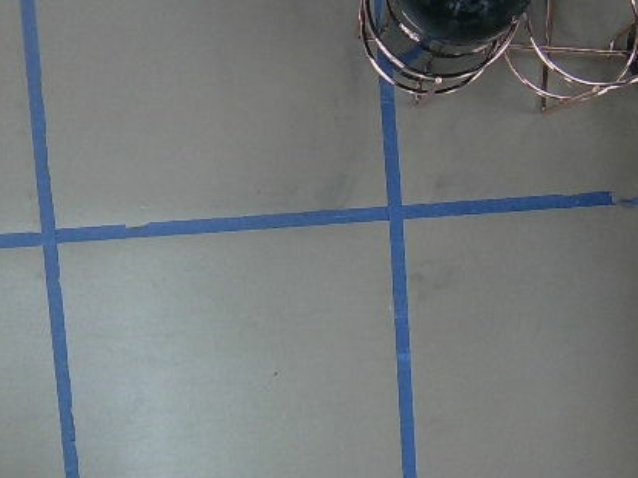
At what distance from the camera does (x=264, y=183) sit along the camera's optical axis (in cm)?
50.4

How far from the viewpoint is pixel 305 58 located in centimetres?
49.8

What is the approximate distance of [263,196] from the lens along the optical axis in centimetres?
50.4

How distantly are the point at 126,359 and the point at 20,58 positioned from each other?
0.222m

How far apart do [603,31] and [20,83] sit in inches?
16.01

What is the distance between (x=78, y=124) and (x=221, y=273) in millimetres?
143

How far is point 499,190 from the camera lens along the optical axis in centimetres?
49.7

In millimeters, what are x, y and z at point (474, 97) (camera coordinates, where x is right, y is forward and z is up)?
(109, 495, 99)

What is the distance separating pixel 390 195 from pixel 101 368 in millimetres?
241

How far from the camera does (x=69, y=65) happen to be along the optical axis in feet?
1.657

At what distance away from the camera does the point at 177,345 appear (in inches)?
20.18

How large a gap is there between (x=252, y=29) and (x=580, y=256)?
28.1 cm

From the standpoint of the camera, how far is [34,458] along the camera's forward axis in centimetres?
52.1

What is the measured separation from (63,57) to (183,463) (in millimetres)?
300

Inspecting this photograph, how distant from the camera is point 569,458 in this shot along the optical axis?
506 millimetres

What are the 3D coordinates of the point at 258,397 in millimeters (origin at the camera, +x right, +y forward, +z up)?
(-44, 512, -115)

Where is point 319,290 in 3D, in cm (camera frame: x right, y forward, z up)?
(0.1, 50.6, -3.7)

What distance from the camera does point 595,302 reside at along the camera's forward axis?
0.499 metres
